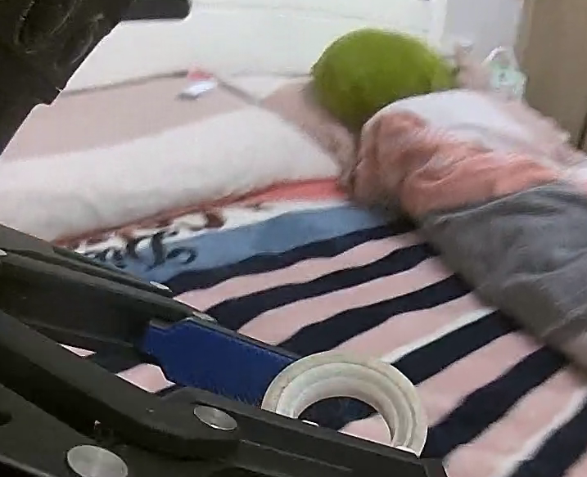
<question>How far is pixel [489, 295] from me, looking through this camera?</question>
<answer>About 49.0 centimetres</answer>
<question>Please compute the straight-line distance between pixel [530, 280] and pixel [517, 321].</question>
<answer>About 4.8 centimetres</answer>
<question>Give the 3D distance separating pixel [272, 357] and pixel [489, 295].</question>
<answer>About 42.0 centimetres</answer>
